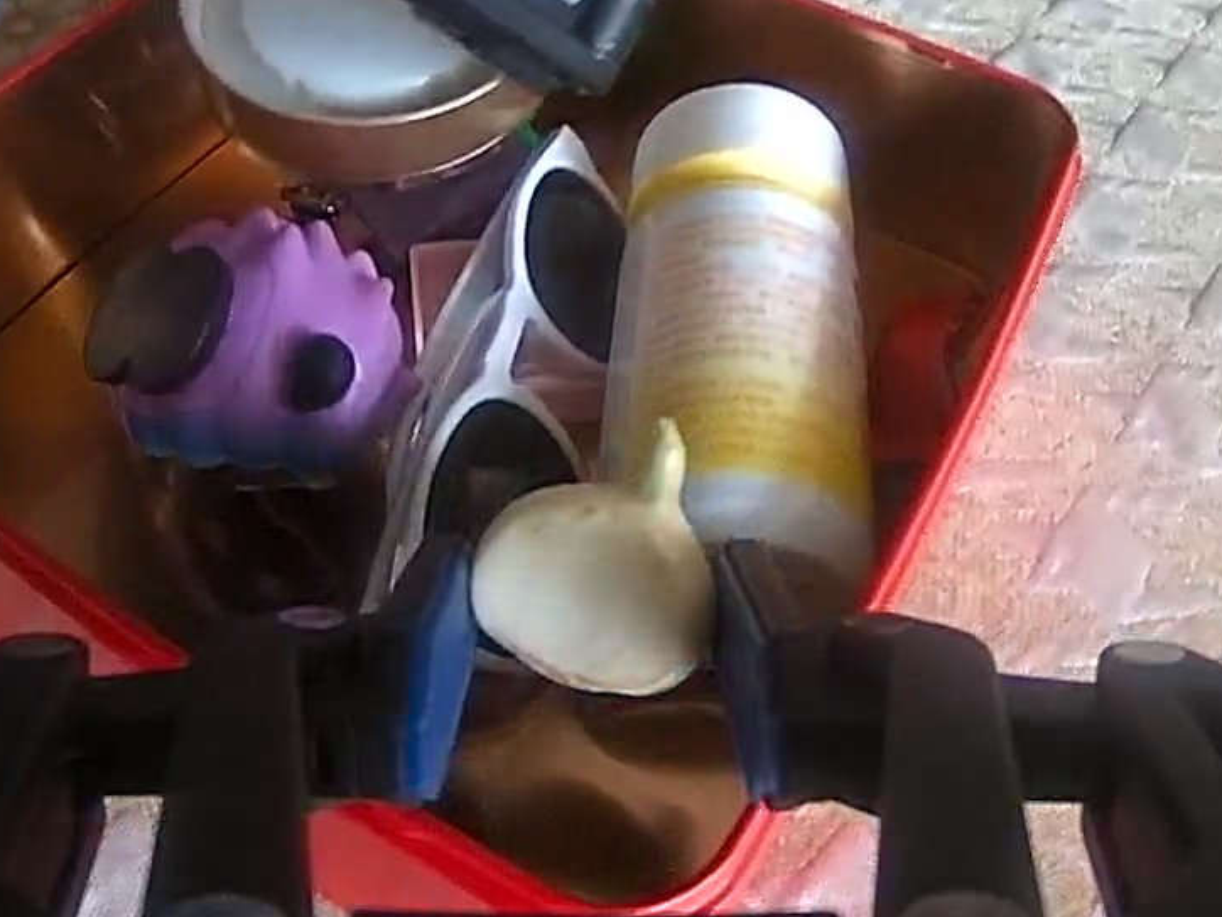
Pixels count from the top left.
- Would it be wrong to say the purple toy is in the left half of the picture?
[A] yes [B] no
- B
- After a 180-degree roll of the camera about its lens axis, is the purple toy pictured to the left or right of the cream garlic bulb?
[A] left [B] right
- B
